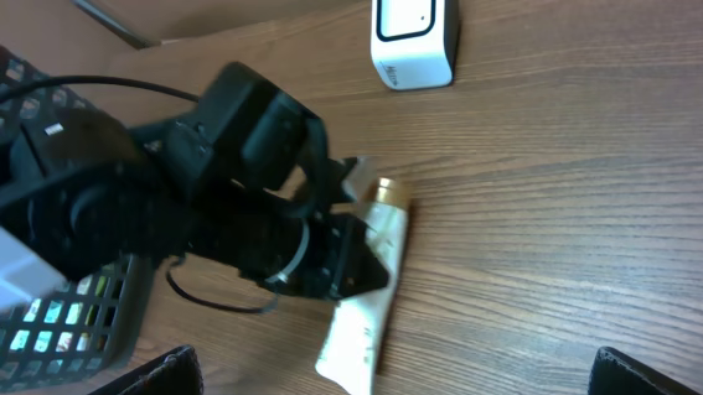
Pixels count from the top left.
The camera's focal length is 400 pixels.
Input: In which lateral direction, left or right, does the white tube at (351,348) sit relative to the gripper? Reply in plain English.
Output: Left for the white tube at (351,348).
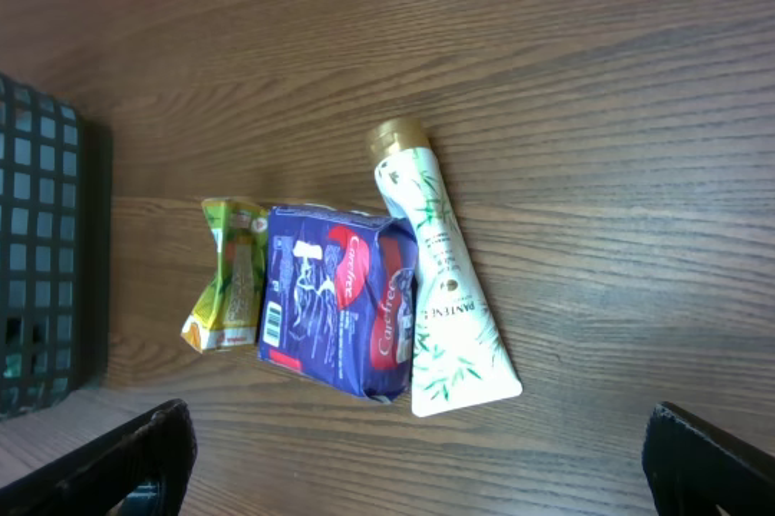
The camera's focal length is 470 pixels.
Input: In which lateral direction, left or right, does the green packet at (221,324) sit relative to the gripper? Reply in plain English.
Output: Left for the green packet.
